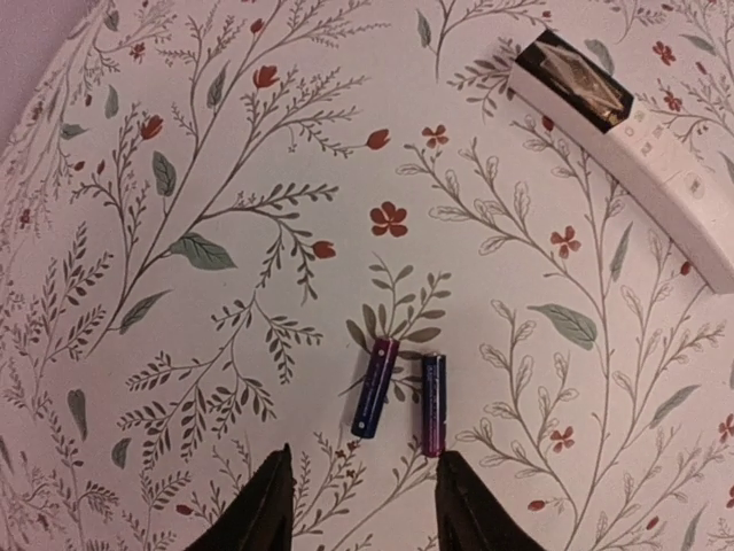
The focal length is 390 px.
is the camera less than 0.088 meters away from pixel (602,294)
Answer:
No.
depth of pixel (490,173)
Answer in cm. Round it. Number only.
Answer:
16
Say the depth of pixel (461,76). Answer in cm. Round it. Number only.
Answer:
17
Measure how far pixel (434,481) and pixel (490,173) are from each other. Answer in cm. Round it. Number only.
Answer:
14
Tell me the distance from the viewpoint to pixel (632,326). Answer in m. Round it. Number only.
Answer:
0.15
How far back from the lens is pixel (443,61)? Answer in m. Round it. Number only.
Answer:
0.18
